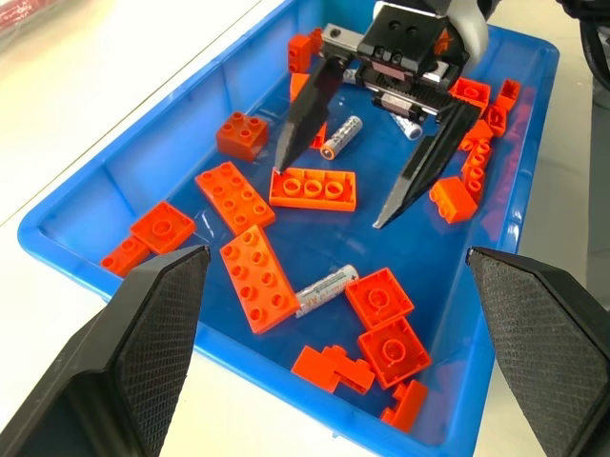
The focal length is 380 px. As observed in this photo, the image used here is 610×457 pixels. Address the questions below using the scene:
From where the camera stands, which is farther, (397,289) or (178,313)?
(397,289)

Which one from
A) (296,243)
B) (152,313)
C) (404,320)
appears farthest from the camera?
(296,243)

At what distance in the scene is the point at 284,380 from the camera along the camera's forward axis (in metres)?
0.153

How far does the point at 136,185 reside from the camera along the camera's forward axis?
0.234 metres

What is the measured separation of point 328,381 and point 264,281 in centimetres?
6.8

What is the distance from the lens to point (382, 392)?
0.198 metres

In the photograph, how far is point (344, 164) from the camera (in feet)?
0.951

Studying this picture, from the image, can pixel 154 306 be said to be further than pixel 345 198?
No

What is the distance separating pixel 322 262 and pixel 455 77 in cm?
13.0

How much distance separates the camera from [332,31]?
0.697 feet

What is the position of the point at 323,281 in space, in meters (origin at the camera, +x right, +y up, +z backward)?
(0.011, -0.030, -0.228)

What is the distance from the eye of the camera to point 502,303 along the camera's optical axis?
8.6 centimetres

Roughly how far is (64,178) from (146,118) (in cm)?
9.5

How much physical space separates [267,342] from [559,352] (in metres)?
0.166

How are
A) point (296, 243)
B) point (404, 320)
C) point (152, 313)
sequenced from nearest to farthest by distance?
point (152, 313)
point (404, 320)
point (296, 243)

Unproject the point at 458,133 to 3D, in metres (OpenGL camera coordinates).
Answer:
(0.077, 0.049, -0.187)

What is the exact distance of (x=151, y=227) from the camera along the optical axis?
23.9 cm

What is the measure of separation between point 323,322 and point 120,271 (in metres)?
0.124

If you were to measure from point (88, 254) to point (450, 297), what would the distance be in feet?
0.720

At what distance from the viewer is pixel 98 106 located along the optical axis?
32.2cm

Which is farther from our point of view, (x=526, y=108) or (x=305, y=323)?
(x=526, y=108)

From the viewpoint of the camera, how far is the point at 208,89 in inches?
10.37

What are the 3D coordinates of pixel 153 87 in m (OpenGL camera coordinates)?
(-0.138, 0.132, -0.338)
